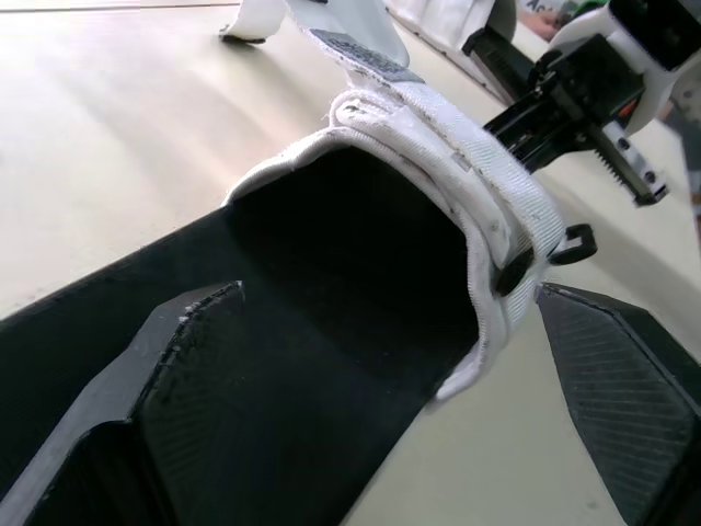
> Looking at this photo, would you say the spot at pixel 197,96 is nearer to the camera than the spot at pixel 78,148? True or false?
False
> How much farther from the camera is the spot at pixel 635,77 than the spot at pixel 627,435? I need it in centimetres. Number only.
11.8
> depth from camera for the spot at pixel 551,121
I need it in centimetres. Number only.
19.9
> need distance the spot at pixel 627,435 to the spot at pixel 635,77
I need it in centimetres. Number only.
17.8
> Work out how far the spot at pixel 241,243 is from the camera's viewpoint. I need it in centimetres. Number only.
14.4
